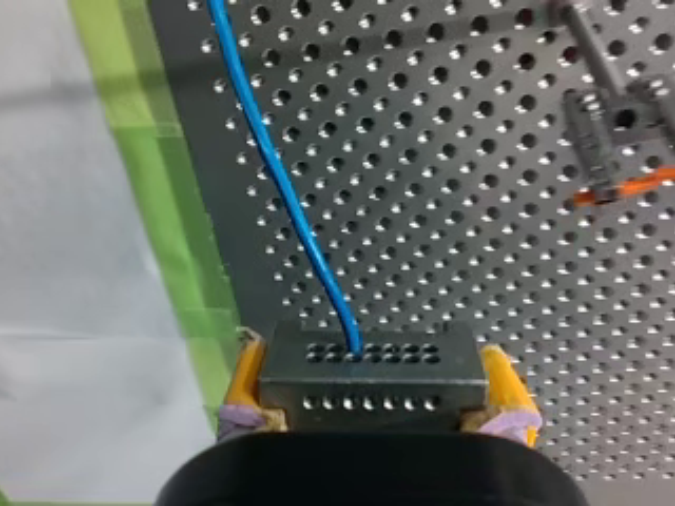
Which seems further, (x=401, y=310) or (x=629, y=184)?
(x=401, y=310)

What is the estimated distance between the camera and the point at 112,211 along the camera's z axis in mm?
393

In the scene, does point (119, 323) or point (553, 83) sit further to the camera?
point (119, 323)

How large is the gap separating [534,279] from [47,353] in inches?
14.19

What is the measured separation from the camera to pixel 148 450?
0.523m

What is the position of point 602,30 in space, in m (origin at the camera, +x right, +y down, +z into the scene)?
(0.120, -0.100, 0.286)

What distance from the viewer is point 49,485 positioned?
0.583m

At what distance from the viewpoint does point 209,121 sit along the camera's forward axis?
34.4cm

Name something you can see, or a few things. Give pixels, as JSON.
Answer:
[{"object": "rigid connector", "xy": [370, 365]}, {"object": "thin blue cable", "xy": [279, 180]}]

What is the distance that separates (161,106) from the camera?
34.4 centimetres

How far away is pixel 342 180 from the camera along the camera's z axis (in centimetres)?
35.0

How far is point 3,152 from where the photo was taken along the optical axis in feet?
1.265

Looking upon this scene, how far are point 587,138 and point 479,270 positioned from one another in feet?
0.663

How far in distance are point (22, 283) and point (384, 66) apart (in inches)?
11.83

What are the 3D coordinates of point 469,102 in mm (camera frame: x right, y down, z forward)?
(65, -75, 314)

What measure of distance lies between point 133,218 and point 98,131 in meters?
0.056

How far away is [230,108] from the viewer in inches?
13.28

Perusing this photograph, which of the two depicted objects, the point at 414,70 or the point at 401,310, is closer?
the point at 414,70
